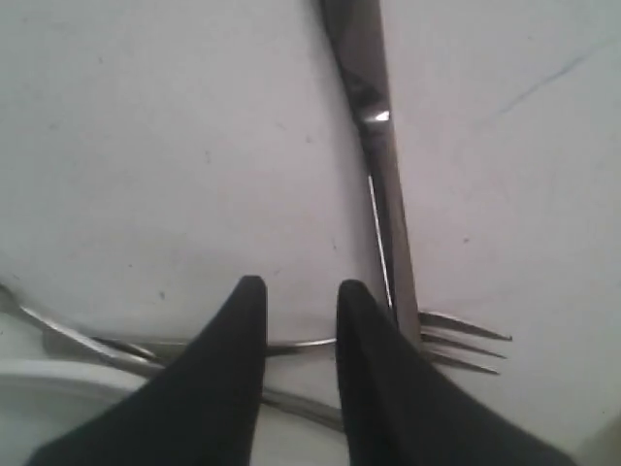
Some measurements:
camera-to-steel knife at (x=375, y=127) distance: 14.3 centimetres
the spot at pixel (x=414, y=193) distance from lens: 15.4 centimetres
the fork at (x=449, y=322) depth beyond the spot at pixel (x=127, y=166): 3.8 centimetres
